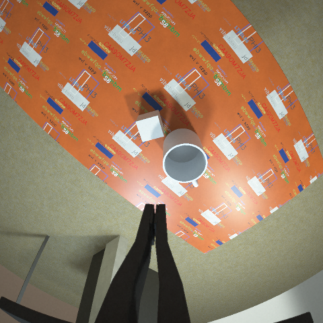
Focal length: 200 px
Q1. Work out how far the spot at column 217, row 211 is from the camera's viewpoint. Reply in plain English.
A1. Close to 21.6 in.

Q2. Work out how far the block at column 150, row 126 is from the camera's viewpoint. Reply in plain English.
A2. Close to 15.1 in.

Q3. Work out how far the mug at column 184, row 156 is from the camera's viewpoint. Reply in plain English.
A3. Close to 18.1 in.

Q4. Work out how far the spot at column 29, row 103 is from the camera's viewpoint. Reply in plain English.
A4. Close to 15.8 in.

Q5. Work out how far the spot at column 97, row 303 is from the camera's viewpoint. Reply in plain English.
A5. Close to 52.5 in.

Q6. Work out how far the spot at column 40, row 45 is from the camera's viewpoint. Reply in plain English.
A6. Close to 13.2 in.

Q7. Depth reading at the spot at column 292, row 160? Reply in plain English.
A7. About 18.2 in from the camera.

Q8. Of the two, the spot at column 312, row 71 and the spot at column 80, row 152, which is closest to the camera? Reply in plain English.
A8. Going with the spot at column 80, row 152.

